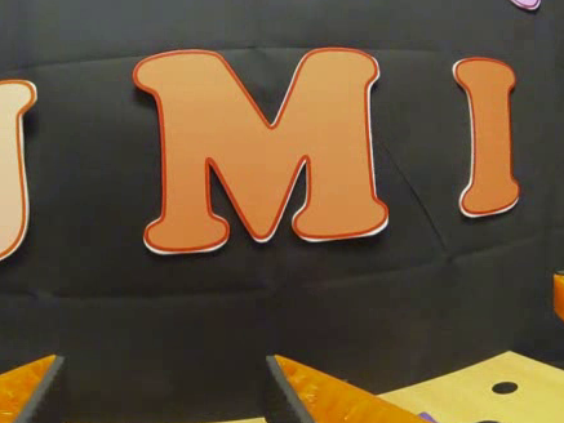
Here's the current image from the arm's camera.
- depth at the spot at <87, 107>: 536 millimeters.
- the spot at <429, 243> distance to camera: 678 millimeters.
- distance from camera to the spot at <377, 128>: 622 millimeters.
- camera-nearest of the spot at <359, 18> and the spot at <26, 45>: The spot at <26, 45>.
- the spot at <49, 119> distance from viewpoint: 523 millimeters.
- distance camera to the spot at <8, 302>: 544 millimeters.
